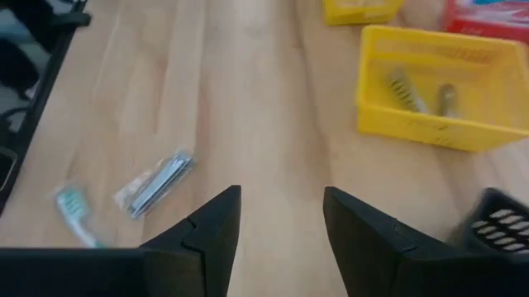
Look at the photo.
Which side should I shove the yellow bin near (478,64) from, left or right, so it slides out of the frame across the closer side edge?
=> left
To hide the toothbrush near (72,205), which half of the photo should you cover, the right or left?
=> left
